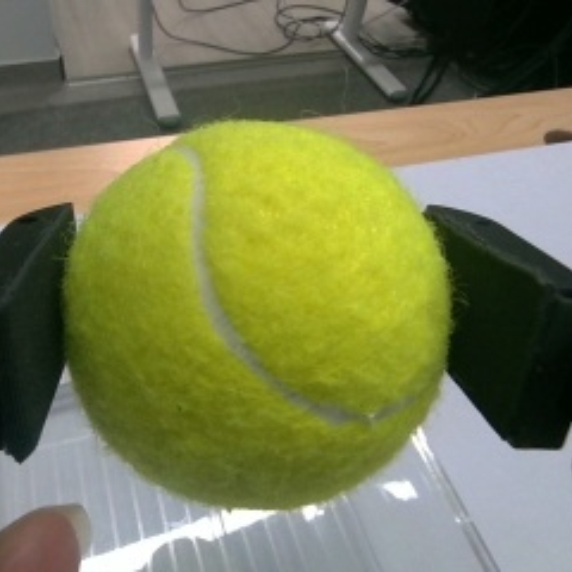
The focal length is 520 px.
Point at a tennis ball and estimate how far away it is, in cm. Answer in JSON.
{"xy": [258, 280], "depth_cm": 7.4}
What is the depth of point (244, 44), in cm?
195.3
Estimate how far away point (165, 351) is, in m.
0.077
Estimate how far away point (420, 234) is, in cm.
8.6
